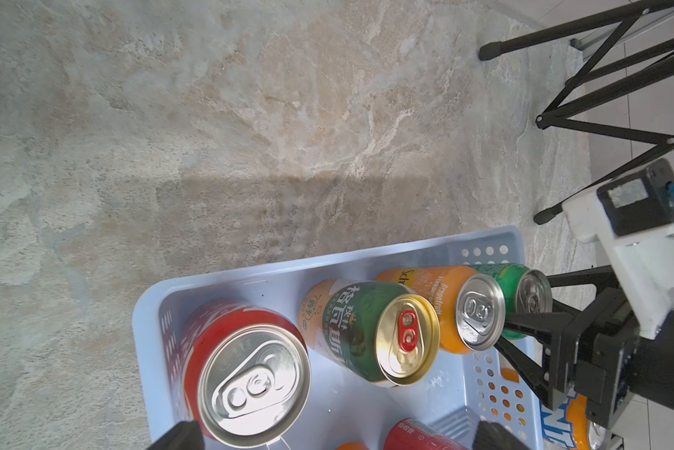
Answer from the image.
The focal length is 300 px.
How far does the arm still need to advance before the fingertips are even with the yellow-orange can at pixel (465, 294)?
11.6 cm ahead.
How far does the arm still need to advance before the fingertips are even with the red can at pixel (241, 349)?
4.3 cm ahead.
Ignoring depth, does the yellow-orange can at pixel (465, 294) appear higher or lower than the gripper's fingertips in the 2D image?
In the 2D image, the yellow-orange can at pixel (465, 294) appears higher than the gripper's fingertips.
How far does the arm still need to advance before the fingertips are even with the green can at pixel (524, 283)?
14.7 cm ahead.
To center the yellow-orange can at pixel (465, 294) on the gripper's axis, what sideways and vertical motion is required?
Go 8.9 cm to the right and 2.5 cm down.
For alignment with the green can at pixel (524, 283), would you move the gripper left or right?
That's right.
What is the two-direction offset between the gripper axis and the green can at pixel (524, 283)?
In gripper coordinates, pointing the fingers straight at the green can at pixel (524, 283) calls for a shift of 15.2 cm to the right and 3.5 cm down.
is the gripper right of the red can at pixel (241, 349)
yes
